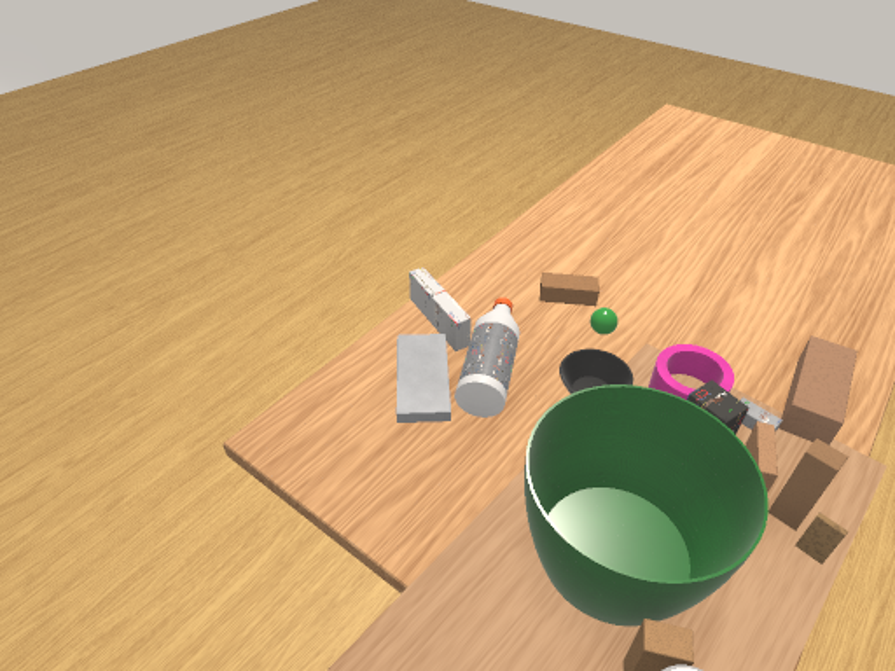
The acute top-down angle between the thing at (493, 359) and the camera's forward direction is 12°.
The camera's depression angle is 42°.
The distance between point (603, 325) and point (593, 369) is 88 mm.
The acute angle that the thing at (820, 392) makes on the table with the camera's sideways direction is 59°.
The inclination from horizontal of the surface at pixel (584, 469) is 73°.
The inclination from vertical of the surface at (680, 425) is 5°.
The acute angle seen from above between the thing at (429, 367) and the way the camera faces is 3°.
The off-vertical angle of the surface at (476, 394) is 0°.
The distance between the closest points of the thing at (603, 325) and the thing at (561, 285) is 40 mm.
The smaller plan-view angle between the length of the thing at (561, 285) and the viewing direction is 83°.
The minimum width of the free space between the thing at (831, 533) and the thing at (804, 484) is 13 mm.
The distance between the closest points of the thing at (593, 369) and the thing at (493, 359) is 65 mm.
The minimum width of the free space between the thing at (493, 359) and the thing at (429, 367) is 8 mm.
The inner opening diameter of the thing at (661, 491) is 225 mm.
